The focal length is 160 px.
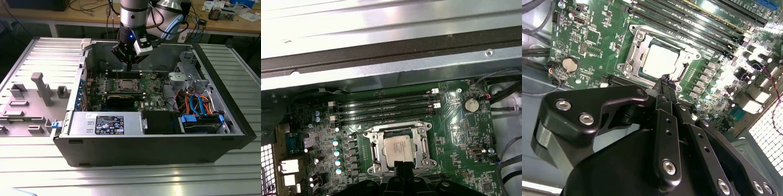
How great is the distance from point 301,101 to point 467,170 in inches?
10.56

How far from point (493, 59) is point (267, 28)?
34.1cm

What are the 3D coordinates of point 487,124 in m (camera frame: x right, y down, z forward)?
(0.143, 0.036, 0.240)

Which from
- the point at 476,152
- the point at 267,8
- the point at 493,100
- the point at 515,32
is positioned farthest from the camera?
the point at 267,8

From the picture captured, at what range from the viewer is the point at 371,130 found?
239 millimetres

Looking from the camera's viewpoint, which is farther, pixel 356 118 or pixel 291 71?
pixel 356 118

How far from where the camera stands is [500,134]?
0.253 meters

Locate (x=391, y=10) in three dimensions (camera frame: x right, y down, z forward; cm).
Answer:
(0.0, -15.3, 27.2)

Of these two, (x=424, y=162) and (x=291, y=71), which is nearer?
(x=291, y=71)

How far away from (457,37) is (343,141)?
0.209 meters

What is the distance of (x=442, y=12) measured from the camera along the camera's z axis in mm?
270

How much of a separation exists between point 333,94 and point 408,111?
114mm

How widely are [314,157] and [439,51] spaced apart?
23.7 cm

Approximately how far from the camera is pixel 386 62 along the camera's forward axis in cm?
9.4

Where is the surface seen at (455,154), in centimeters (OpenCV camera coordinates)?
(9.6, 8.1, 23.9)

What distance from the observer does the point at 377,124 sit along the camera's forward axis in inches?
9.51

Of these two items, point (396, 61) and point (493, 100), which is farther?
point (493, 100)

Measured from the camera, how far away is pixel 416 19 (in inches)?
10.67

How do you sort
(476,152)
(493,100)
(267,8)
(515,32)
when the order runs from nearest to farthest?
(515,32), (476,152), (493,100), (267,8)

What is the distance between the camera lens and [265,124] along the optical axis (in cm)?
17.3

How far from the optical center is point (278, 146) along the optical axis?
0.216 meters

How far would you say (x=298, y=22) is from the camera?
0.898 ft

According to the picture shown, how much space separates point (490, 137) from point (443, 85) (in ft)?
0.342
